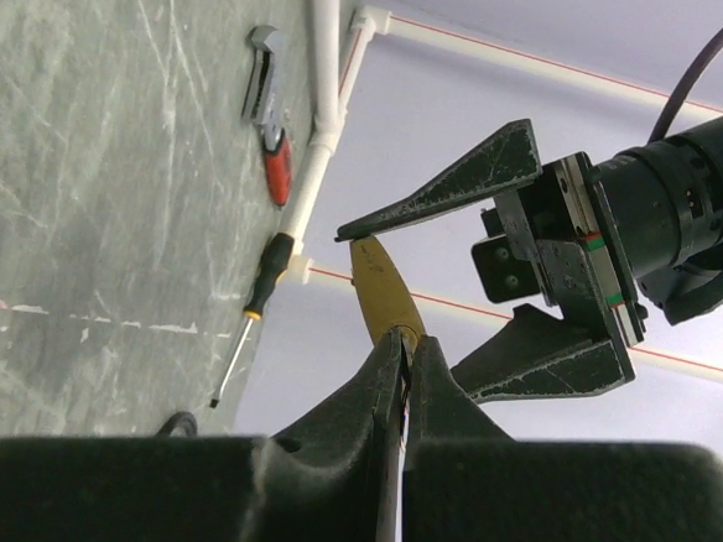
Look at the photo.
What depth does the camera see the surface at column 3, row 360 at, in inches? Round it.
9 inches from the camera.

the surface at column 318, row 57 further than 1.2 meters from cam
No.

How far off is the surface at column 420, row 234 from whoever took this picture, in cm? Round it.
Roughly 75 centimeters from the viewpoint.

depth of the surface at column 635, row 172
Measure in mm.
Roughly 220 millimeters from the viewpoint.

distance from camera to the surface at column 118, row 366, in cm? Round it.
Roughly 33 centimeters from the viewpoint.

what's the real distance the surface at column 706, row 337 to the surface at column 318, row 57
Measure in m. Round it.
About 0.63 meters.

